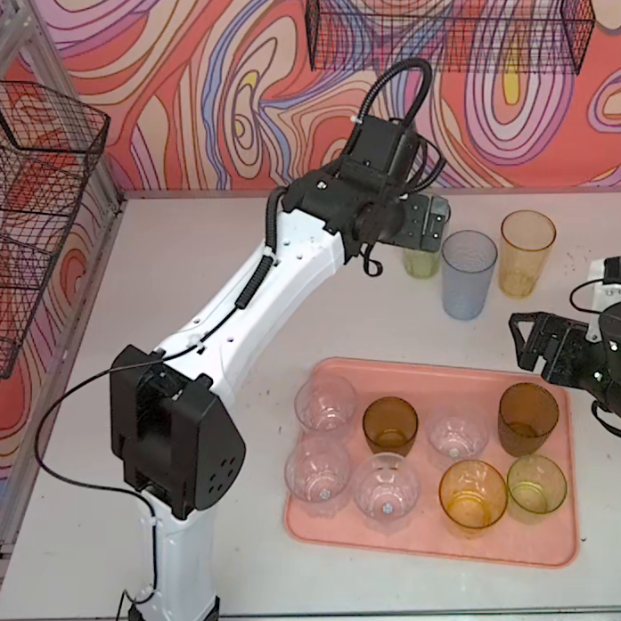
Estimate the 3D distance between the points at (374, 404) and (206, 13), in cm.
63.6
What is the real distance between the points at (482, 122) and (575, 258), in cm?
29.1
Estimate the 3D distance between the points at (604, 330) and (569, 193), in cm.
74.1
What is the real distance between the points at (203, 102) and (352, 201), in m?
0.639
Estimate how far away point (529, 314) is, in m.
0.708
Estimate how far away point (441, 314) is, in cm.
106.2
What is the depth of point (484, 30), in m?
1.029
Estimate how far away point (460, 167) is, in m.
1.239
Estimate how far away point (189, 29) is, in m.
1.014
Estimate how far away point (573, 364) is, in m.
0.678
